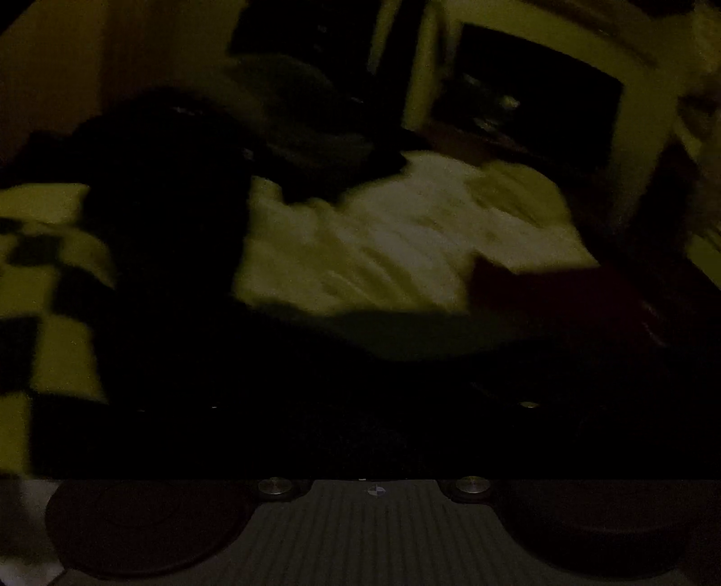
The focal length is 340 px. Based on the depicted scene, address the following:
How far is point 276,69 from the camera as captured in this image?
1.790ft

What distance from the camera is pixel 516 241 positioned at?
0.598m

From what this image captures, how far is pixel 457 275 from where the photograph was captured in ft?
1.469

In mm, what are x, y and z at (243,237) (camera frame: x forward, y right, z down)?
(351, -141, -74)

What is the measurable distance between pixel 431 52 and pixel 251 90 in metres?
1.463

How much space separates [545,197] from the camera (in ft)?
2.530

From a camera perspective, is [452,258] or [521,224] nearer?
[452,258]

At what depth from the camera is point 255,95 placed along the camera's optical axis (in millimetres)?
506

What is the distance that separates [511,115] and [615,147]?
707 millimetres

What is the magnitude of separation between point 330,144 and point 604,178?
5.967ft

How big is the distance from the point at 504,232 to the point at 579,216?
4.909 ft

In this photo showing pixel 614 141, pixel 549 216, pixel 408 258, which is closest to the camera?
pixel 408 258

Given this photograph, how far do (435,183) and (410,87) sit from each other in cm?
118.6

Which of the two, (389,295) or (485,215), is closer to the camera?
(389,295)

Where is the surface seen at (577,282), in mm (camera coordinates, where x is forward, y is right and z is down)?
(426, 301, -32)

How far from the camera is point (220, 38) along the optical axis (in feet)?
5.238

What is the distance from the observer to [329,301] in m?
0.398

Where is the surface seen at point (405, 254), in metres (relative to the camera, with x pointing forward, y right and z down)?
(0.458, 0.047, -0.068)

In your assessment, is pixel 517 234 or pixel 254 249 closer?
pixel 254 249

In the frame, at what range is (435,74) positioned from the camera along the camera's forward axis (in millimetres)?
1538

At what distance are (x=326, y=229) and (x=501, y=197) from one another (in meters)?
0.512

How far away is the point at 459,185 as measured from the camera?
2.757 ft

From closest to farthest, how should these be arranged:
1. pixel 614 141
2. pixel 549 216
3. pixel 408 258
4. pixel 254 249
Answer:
pixel 254 249
pixel 408 258
pixel 549 216
pixel 614 141
